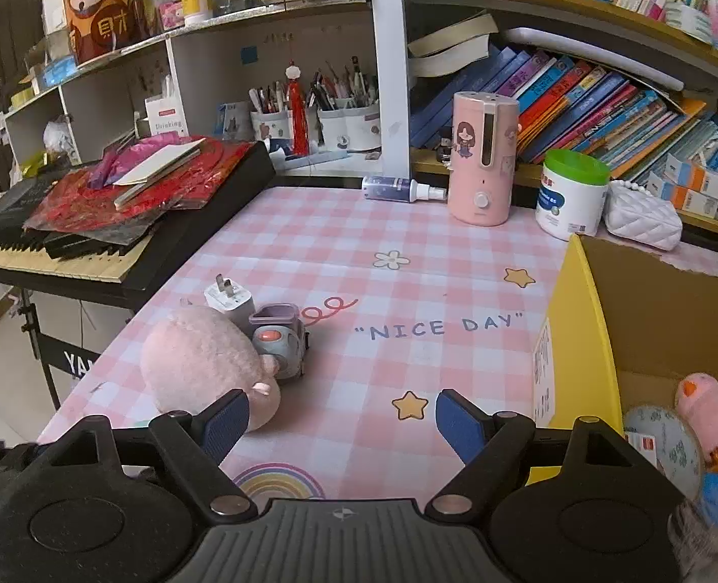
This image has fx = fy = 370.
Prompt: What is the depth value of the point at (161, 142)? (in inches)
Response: It's about 24.6 in away.

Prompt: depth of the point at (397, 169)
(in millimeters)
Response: About 545 mm from the camera.

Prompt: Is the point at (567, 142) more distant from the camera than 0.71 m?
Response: no

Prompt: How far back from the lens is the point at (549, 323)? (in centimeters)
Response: It's roughly 25.5 cm from the lens.

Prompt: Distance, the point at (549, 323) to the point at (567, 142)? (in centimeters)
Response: It's about 42.4 cm.

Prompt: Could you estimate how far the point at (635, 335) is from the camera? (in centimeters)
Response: The camera is 24.5 cm from the point at (635, 335).

